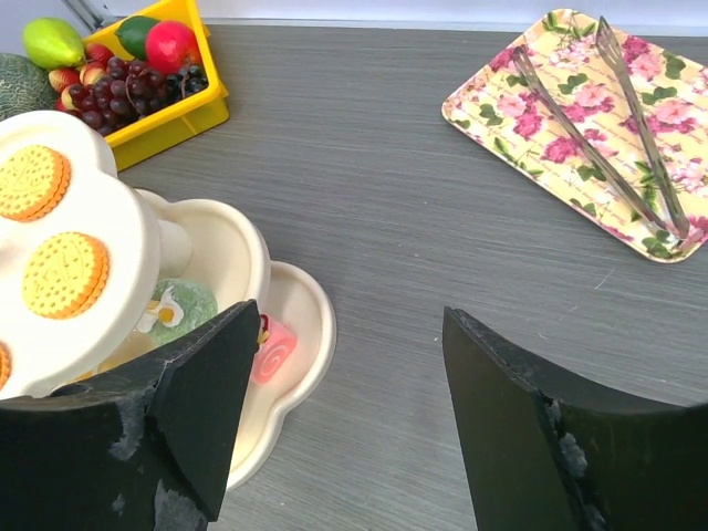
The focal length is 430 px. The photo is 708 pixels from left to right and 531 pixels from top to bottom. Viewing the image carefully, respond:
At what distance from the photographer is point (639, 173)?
0.424 meters

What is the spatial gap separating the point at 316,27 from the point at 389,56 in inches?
5.53

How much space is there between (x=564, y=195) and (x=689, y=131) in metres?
0.140

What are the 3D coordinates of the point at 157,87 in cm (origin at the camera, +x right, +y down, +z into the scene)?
(-25.8, -23.1, 55.9)

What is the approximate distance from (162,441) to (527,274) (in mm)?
391

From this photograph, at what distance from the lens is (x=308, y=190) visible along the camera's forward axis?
0.516 m

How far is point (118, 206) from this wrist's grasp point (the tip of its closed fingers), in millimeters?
159

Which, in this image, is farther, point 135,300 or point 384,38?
point 384,38

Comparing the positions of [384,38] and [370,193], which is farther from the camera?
[384,38]

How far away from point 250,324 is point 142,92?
20.42 inches

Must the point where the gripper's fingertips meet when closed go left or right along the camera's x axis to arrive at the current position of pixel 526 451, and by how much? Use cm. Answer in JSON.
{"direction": "right", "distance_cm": 3.4}

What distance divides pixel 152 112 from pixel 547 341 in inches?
21.47

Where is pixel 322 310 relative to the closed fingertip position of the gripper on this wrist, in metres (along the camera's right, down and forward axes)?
(-0.031, 0.027, 0.287)

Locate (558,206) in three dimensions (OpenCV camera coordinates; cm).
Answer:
(20.5, -5.9, 43.6)

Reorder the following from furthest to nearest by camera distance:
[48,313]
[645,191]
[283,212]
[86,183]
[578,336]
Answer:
[283,212] > [645,191] > [578,336] > [86,183] > [48,313]

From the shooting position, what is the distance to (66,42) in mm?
593

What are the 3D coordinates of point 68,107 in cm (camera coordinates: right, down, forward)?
(-39.3, -21.5, 58.5)

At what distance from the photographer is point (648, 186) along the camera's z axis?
0.416m

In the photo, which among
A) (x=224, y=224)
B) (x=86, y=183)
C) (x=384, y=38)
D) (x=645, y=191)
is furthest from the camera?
(x=384, y=38)

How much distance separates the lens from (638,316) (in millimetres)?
376

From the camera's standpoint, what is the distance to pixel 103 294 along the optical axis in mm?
215

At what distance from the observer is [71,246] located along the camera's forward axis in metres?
0.224

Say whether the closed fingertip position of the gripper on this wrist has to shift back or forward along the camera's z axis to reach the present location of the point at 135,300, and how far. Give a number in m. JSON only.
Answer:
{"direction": "forward", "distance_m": 0.068}

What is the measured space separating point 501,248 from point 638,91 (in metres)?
0.236

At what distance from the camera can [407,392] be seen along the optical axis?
0.397 m

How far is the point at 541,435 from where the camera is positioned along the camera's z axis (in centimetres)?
7.2

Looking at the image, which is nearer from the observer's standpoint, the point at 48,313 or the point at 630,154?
the point at 48,313
